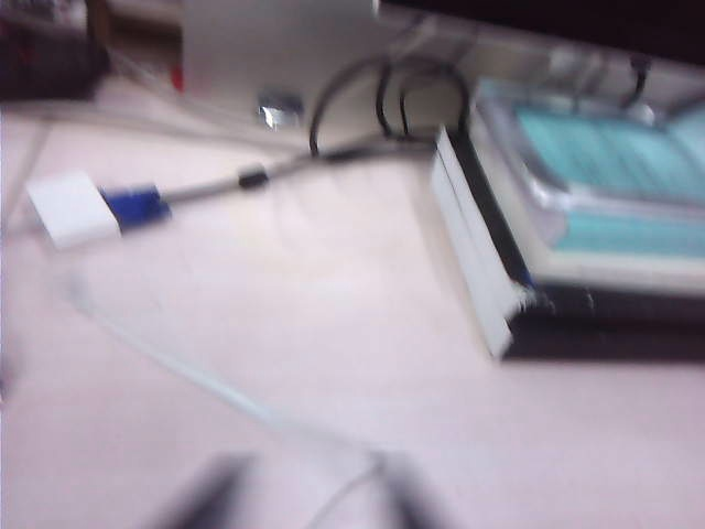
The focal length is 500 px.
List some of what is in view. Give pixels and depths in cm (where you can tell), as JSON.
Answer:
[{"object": "white charging cable", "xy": [186, 375]}, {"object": "adapter", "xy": [77, 207], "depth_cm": 33.4}, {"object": "books", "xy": [617, 331], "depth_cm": 35.2}]

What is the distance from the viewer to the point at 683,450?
1.089 feet

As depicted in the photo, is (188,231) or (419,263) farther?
(419,263)

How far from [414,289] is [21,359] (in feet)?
0.812

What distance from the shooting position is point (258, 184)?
0.408m

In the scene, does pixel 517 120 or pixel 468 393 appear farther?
pixel 517 120

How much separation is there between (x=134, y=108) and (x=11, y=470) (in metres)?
0.317

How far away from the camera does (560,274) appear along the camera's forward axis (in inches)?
13.24

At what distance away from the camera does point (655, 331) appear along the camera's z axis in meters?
0.363

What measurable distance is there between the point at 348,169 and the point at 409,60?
0.106 m

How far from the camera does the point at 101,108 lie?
1.416ft

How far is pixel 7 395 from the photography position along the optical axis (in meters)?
0.253

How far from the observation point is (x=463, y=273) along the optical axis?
15.61 inches

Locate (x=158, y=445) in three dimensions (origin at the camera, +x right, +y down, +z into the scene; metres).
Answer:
(-0.103, 0.091, 0.254)

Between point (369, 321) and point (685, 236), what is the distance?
0.727ft

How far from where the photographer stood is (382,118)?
472 millimetres

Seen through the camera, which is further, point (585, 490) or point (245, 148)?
point (245, 148)

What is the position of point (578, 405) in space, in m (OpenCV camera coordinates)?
(0.145, 0.093, 0.336)
